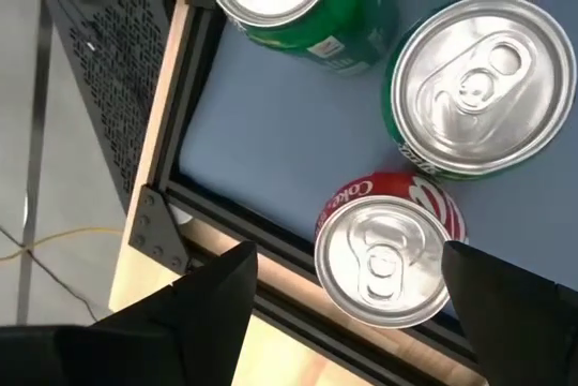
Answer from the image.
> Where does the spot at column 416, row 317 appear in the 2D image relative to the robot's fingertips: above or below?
Below.
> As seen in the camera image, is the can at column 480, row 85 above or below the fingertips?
Above.
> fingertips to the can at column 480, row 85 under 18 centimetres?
Yes.
